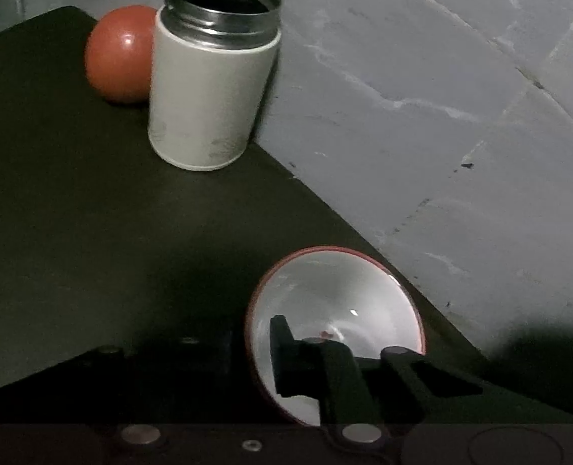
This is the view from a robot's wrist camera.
Input: What depth would a depth sensor at the camera report for the surface at (331,36)?
(A) 15.1in
(B) 6.9in
Output: (B)
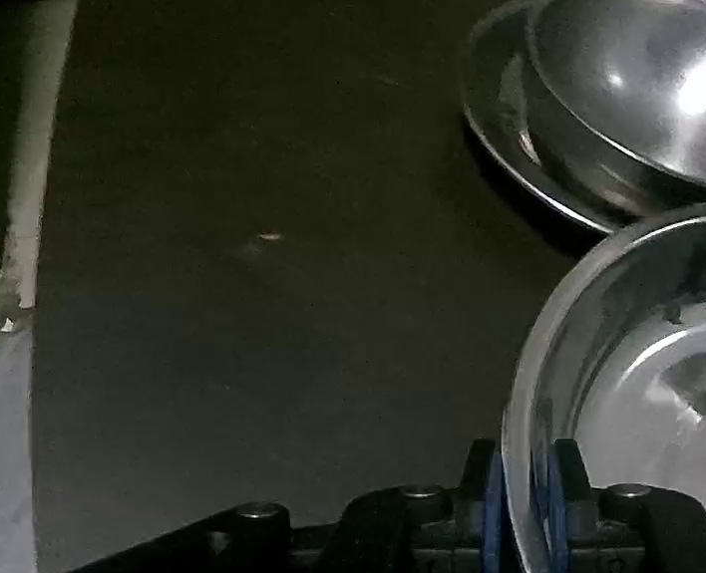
Input: What depth would a depth sensor at the camera report for the surface at (650,329)?
(A) 4.1in
(B) 7.1in
Output: (B)
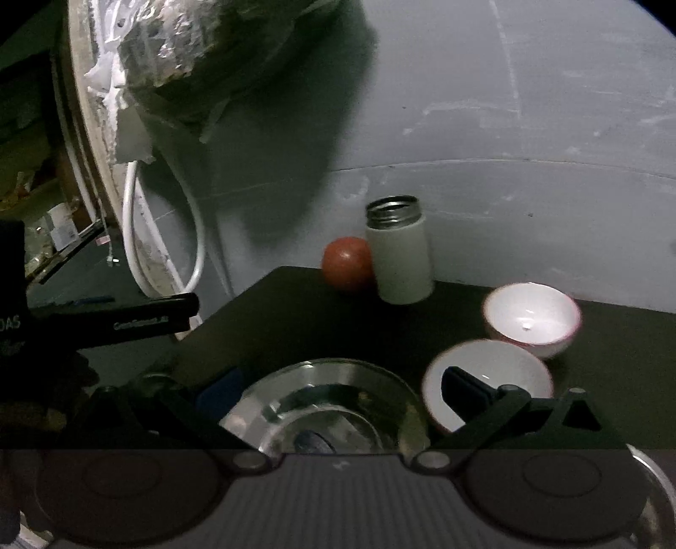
Input: What depth would a depth sensor at the camera report for the surface at (531,62)?
(A) 3.7in
(B) 7.1in
Output: (B)
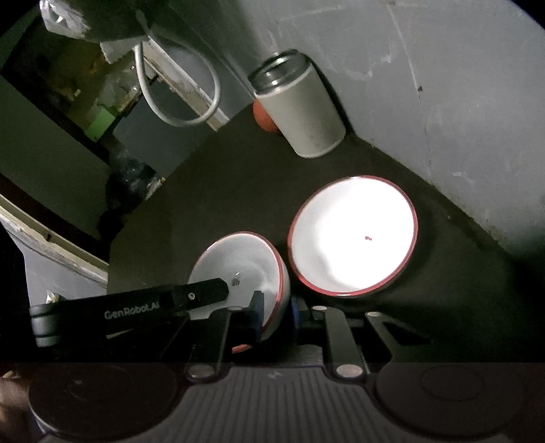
Input: What depth would a depth sensor at the camera report for the surface at (261,160)?
(A) 20.4in
(B) 12.4in
Output: (B)
